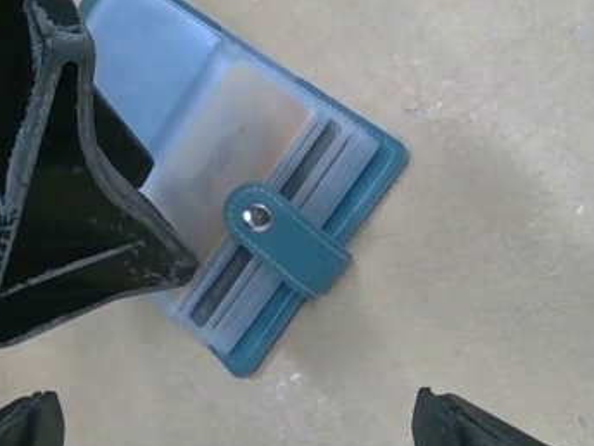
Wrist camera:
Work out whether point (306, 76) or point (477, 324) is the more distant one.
point (306, 76)
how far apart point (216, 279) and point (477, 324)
~9.1 cm
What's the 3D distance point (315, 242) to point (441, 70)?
~7.9 cm
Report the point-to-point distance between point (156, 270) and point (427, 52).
~12.6 cm
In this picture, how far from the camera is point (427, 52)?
~27.7 cm
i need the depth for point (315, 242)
~25.1 cm
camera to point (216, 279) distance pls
~26.8 cm
